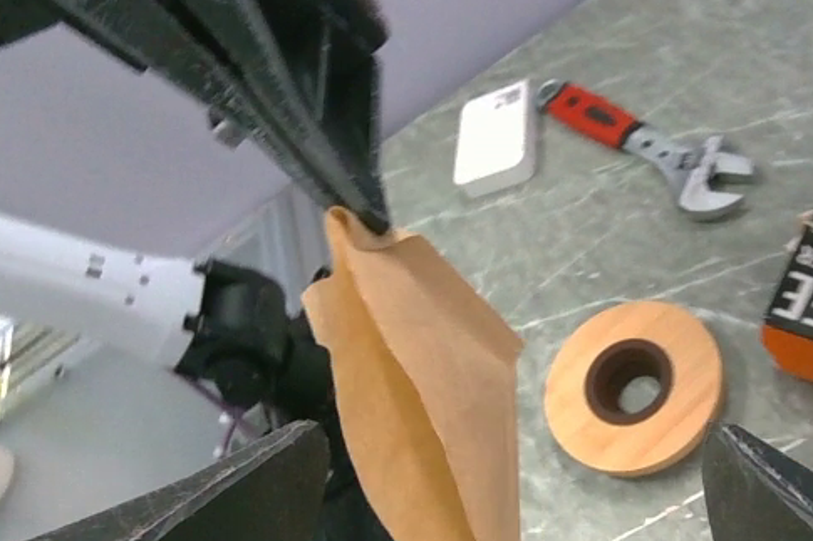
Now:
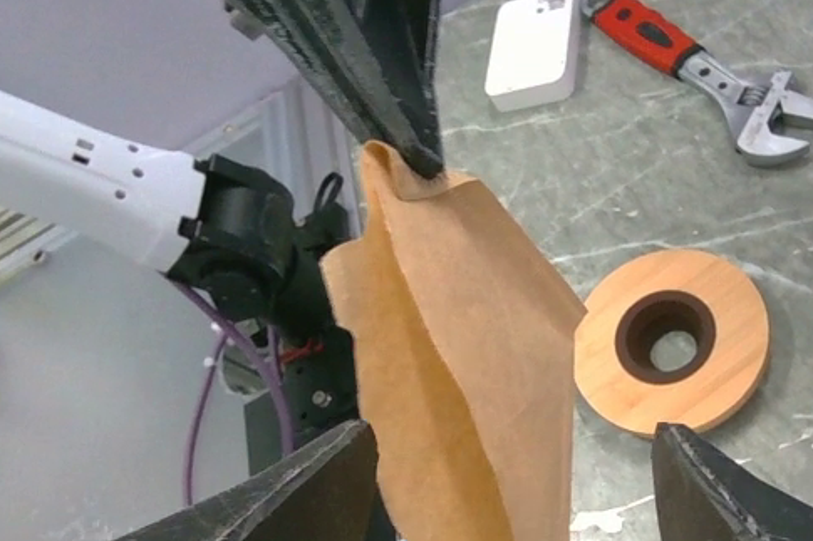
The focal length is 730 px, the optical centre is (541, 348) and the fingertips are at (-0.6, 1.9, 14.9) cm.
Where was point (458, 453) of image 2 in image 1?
[423, 447]
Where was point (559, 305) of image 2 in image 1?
[494, 336]
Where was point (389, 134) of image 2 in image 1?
[347, 202]
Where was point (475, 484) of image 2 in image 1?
[437, 473]
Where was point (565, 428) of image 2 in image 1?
[503, 438]
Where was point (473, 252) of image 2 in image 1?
[420, 289]
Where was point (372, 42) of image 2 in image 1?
[330, 136]
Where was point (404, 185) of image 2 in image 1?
[361, 238]
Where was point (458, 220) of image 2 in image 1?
[407, 266]
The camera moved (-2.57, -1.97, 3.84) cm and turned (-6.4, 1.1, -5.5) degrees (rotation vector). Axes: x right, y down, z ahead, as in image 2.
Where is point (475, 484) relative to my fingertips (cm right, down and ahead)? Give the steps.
In image 1: (437, 473)
Lens distortion: small
With the camera's turn undone = (437, 473) rotated by (6.4, -1.1, 5.5) degrees = (416, 380)
Parallax in y = 380 - 484 = -104 px
Pixels from centre = 380 - 348 = 32 px
Depth = (focal length * move down - pixels from centre * move ahead) / parallax = (730 * (-1.97) - 32 * 3.84) / (-104) = (-1438.1 - 122.88) / (-104) = -1560.98 / (-104) = 15.0 cm
Right of the camera = (x - centre x) * depth / focal length = (475 - 541) * 15.0 / 730 = -1.4 cm
Down from the camera = (y - centre y) * depth / focal length = (484 - 348) * 15.0 / 730 = 2.8 cm
Offset = (right, down, depth) - fingertips = (-1.4, 2.8, 15.0) - (-0.6, 1.9, 14.9) = (-0.8, 0.9, 0.1) cm
Is that point where the fingertips would close? yes
